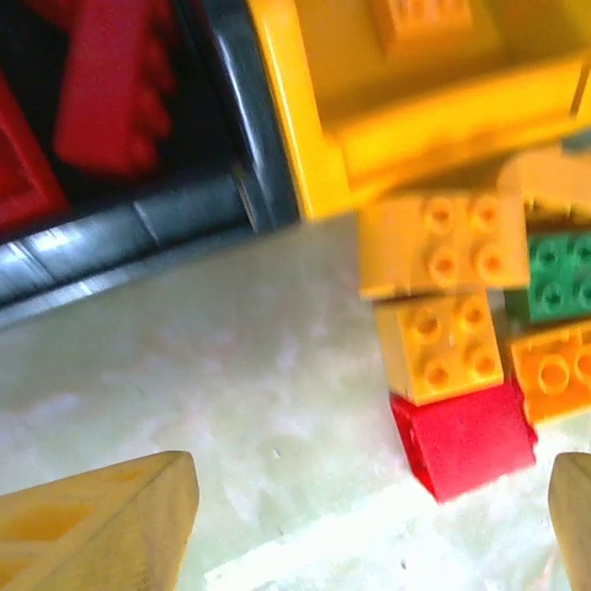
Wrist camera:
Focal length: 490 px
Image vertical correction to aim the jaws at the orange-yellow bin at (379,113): Up
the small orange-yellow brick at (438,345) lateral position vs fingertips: 2.1cm right
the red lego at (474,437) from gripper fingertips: 8.0cm
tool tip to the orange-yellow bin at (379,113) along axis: 8.8cm
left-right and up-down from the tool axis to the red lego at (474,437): 3.5cm right, 5.0cm down
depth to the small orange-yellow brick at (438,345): 15.6cm
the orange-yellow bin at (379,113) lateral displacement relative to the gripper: 0.1cm right
